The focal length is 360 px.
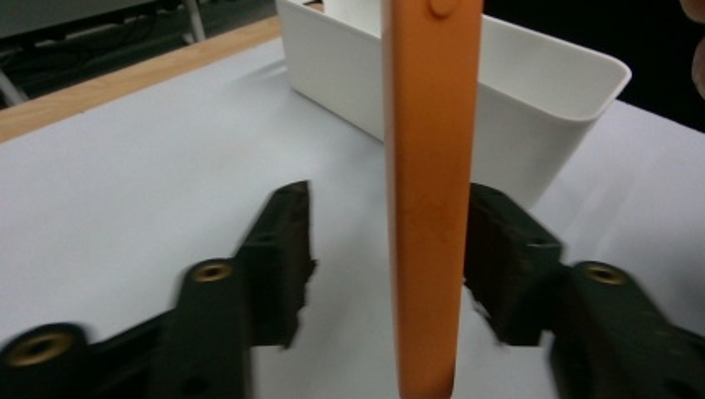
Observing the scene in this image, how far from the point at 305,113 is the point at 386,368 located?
0.795 feet

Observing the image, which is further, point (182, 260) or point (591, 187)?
point (591, 187)

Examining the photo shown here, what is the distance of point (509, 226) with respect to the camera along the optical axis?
0.080 m

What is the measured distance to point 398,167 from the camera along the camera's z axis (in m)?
0.052

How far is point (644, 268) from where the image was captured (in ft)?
0.815

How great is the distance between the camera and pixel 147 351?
0.218ft

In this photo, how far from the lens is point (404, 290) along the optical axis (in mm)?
74

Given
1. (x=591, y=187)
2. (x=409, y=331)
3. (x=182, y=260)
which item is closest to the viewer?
(x=409, y=331)

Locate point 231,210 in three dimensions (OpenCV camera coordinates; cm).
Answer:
(-8.9, 0.8, 26.8)

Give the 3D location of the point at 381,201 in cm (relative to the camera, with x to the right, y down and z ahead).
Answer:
(2.2, 0.1, 27.9)

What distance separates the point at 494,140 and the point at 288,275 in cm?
19.9

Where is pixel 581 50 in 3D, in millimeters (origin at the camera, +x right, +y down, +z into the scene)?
(163, -107, 256)

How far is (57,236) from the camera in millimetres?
247

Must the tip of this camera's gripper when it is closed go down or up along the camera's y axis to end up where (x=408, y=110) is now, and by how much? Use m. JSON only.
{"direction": "up", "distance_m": 0.019}

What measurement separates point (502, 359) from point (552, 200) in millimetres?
144

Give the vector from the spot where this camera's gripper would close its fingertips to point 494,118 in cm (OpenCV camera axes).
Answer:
(8.0, -5.9, 11.3)

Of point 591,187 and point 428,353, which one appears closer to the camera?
point 428,353

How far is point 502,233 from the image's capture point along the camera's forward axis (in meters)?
0.080

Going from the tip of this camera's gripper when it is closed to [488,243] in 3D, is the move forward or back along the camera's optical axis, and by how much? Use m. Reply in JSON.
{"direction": "back", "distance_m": 0.028}

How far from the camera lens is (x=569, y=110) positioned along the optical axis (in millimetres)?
275

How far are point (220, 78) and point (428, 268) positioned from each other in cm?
38.9

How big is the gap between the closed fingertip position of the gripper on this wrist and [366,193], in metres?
0.172

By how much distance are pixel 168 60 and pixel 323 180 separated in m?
0.306

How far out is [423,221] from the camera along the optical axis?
0.056 m

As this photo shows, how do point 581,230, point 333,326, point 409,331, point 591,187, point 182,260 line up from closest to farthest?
point 409,331 < point 333,326 < point 182,260 < point 581,230 < point 591,187

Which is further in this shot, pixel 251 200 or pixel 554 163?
pixel 251 200

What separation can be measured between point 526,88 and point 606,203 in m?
0.112
